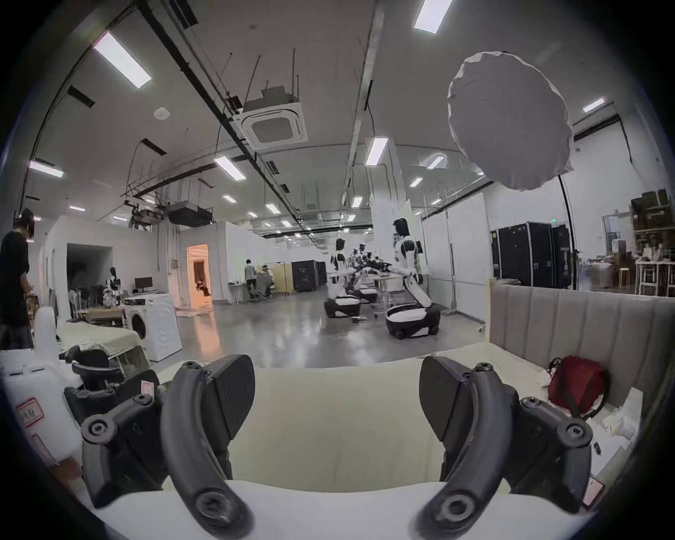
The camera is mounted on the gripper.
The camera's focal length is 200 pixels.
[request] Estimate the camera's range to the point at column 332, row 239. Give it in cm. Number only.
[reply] 849.9
